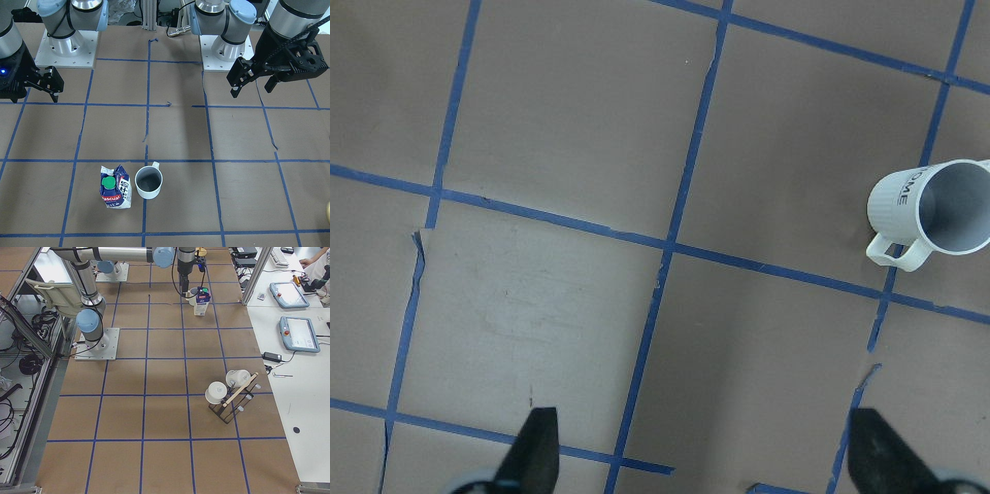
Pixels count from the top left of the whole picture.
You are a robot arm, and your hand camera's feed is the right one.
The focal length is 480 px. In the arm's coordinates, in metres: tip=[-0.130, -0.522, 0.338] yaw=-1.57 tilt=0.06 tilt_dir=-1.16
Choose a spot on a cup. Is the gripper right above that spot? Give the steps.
Cup: at (933, 211)
Going straight down, the gripper lands at: (655, 278)
Gap right in the picture ≈ 0.294 m
Gap up in the picture ≈ 0.068 m
Picture right, in the arm's axes = (cos(yaw), sin(yaw)) = (cos(-1.57), sin(-1.57)) = (0.001, -1.000)
Picture up, in the arm's axes = (-sin(yaw), cos(yaw)) = (1.000, 0.001)
Move = gap right × picture right + gap up × picture up = 0.294 × (0.001, -1.000) + 0.068 × (1.000, 0.001) = (0.068, -0.294) m
Goal = tip + move = (-0.130, -0.522) + (0.068, -0.294) = (-0.062, -0.816) m
Distance to move = √(0.068² + (-0.294)²) = 0.302 m
Lined up (within 0.02 m)? 0.302 ≥ 0.02, so no
